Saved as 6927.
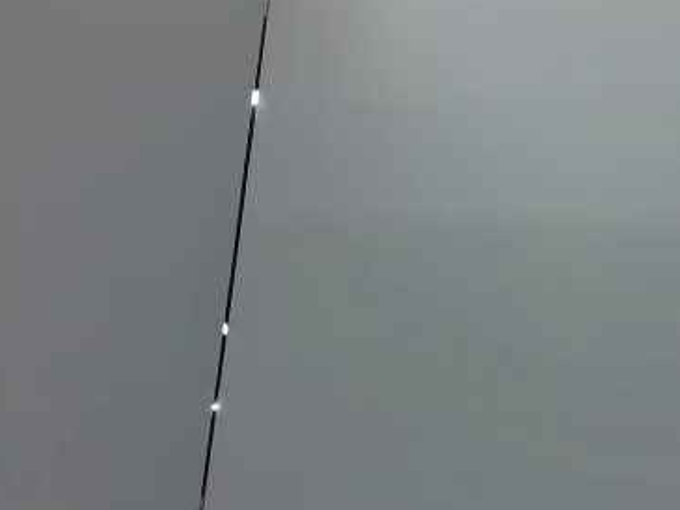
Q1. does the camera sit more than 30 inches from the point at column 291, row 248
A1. Yes

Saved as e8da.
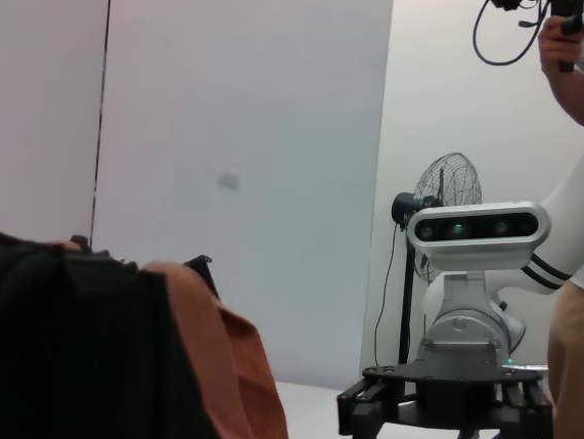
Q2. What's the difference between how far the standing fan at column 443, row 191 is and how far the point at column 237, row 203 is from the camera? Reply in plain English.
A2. Along the viewing axis, the standing fan at column 443, row 191 lies beyond the point at column 237, row 203 by 71.7 inches.

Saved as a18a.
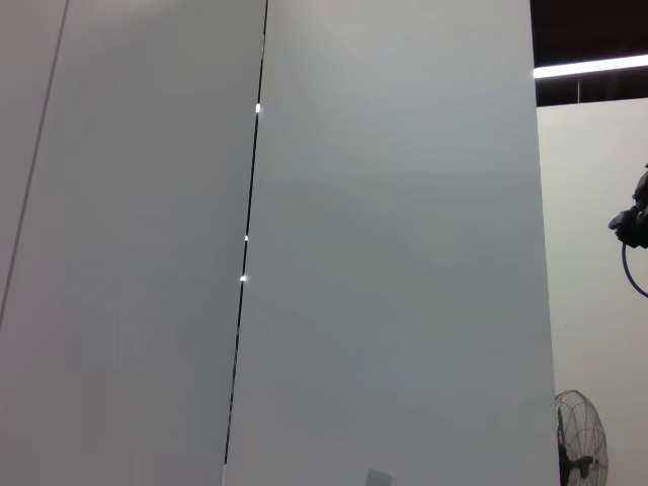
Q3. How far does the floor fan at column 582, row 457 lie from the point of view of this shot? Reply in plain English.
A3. The camera depth at the floor fan at column 582, row 457 is 92.3 inches.

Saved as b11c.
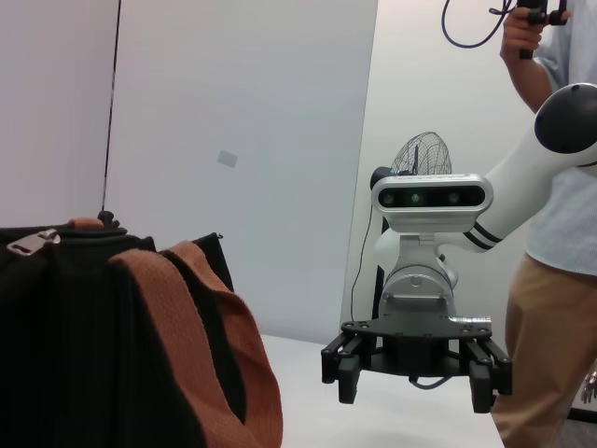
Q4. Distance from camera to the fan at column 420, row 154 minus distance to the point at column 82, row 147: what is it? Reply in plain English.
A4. Seen from the camera, the fan at column 420, row 154 lies further off than the point at column 82, row 147 by about 73.3 inches.

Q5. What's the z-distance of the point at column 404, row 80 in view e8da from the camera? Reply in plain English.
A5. In camera coordinates, the point at column 404, row 80 in view e8da has a depth of 107.6 inches.

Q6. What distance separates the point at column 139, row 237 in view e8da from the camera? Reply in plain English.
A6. The camera sees the point at column 139, row 237 in view e8da at a depth of 36.1 inches.

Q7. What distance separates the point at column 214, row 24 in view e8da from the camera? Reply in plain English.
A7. The camera depth at the point at column 214, row 24 in view e8da is 35.6 inches.

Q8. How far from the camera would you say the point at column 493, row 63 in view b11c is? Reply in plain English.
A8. The range from the camera to the point at column 493, row 63 in view b11c is 102.5 inches.

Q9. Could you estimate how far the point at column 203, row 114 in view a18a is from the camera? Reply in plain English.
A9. The point at column 203, row 114 in view a18a appears at a camera distance of 32.1 inches.

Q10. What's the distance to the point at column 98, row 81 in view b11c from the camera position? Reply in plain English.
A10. Looking through the camera, the point at column 98, row 81 in view b11c is about 35.4 inches away.

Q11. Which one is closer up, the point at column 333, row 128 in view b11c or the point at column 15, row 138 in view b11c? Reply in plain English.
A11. Comparing how far the point at column 333, row 128 in view b11c and the point at column 15, row 138 in view b11c are from the camera, the nearer is the point at column 15, row 138 in view b11c.

